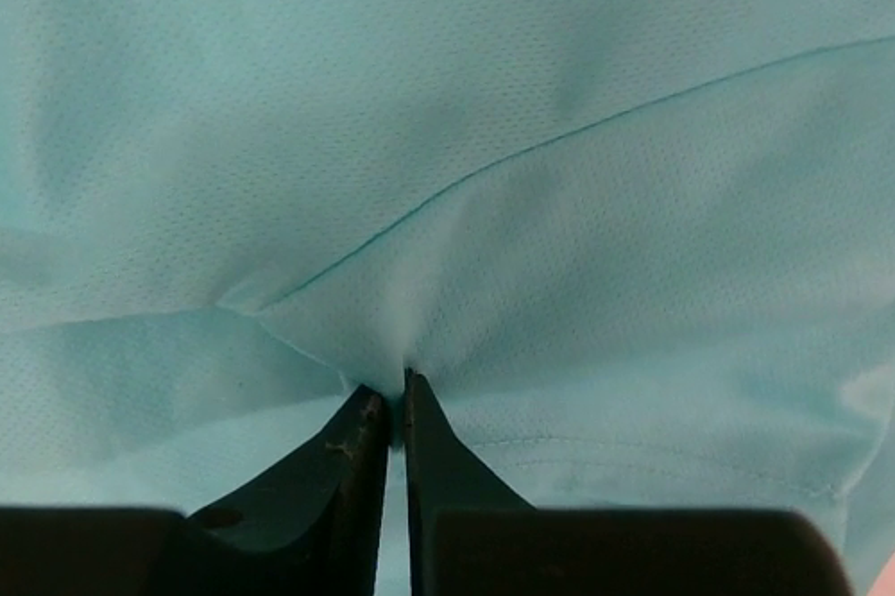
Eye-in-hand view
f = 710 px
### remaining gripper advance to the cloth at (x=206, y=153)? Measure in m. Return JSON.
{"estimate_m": 0.022}

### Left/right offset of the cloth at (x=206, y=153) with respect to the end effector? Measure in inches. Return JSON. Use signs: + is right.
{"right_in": -1.4}

